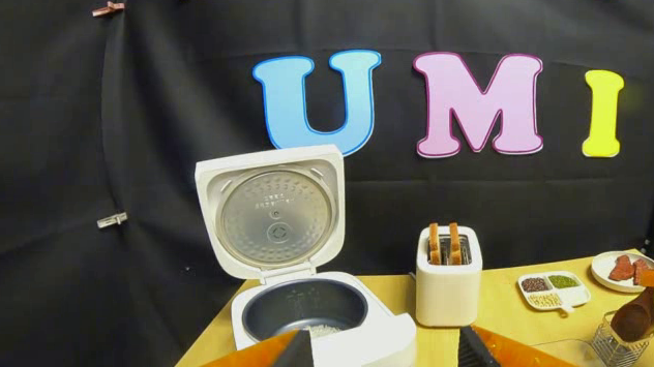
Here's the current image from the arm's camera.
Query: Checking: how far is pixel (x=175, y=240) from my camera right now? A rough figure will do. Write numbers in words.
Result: Ninety-seven centimetres
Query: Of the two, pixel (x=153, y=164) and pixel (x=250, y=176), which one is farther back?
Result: Pixel (x=153, y=164)
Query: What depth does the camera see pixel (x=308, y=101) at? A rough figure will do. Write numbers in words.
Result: Eighty-one centimetres
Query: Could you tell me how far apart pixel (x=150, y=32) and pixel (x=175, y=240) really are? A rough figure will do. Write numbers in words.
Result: Seventy-two centimetres
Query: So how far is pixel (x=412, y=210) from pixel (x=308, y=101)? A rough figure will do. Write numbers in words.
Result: Forty-two centimetres
